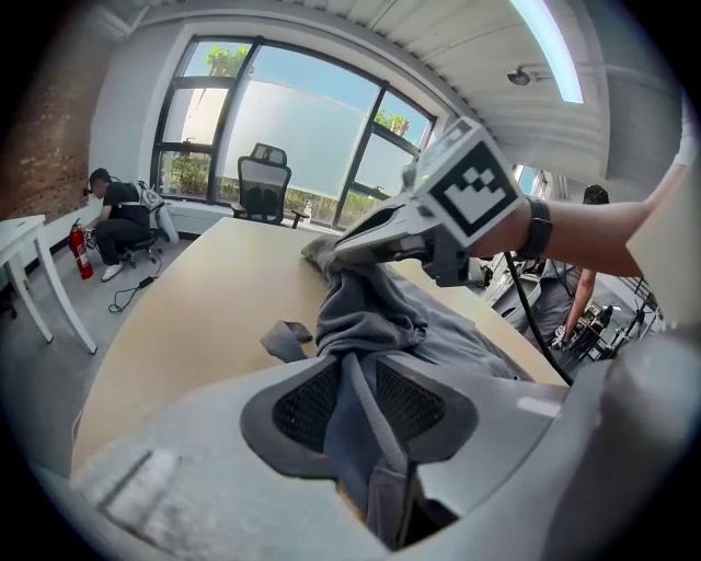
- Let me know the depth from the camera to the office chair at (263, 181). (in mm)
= 1270
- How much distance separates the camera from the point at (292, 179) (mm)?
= 1817
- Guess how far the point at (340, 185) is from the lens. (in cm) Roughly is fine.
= 204
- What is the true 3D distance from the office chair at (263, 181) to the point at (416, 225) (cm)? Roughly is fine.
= 165
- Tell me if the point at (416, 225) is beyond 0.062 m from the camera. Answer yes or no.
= yes
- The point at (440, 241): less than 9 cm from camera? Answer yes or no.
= no
